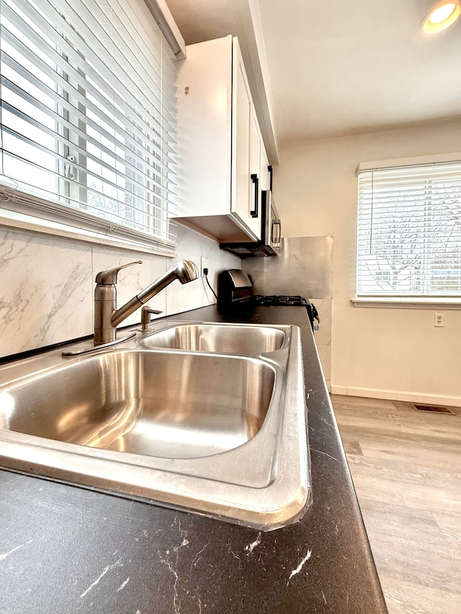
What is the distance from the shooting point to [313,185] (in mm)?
2820

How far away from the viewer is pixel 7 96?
62 centimetres

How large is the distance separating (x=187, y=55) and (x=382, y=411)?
2793mm

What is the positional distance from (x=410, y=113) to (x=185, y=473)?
10.2ft

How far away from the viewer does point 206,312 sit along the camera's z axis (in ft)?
5.35

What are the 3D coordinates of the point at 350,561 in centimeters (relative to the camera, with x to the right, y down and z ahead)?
(9, 19, 21)

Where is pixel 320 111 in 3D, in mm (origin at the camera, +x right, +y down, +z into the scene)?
(725, -1585, 2289)

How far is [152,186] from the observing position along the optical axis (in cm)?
124

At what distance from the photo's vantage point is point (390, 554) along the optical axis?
1129 mm

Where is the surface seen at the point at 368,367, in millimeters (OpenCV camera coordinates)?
(1361, 597, 2793)

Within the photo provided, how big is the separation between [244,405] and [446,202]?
289cm

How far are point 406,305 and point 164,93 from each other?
258 cm

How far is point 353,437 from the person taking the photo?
202cm

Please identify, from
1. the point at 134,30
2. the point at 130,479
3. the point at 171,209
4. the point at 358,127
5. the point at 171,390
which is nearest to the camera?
the point at 130,479

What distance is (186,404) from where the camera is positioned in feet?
2.49

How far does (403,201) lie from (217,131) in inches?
86.0

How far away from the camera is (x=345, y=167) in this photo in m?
2.73

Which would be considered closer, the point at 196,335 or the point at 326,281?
the point at 196,335

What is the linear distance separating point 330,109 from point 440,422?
2651 mm

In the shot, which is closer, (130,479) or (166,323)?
(130,479)

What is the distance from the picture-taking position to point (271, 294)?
3.01 meters

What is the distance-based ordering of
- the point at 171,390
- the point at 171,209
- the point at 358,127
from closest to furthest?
the point at 171,390 → the point at 171,209 → the point at 358,127

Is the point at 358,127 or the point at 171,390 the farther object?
the point at 358,127
